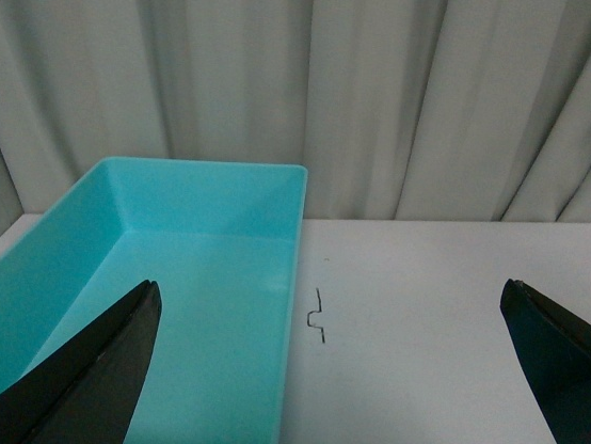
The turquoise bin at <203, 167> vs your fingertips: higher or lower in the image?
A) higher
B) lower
A) higher
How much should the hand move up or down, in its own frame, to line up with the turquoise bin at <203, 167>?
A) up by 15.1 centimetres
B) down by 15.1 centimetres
B) down by 15.1 centimetres
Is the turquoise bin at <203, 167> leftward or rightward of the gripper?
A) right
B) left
B) left
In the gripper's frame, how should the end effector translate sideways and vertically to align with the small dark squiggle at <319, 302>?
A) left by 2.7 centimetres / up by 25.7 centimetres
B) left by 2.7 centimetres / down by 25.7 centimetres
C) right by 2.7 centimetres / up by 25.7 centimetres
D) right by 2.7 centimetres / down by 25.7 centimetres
D) right by 2.7 centimetres / down by 25.7 centimetres
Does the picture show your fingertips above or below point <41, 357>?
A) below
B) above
B) above
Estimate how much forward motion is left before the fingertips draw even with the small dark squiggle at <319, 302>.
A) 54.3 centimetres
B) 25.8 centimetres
B) 25.8 centimetres
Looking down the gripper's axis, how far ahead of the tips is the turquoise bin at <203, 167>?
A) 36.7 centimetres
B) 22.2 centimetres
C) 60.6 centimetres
A) 36.7 centimetres
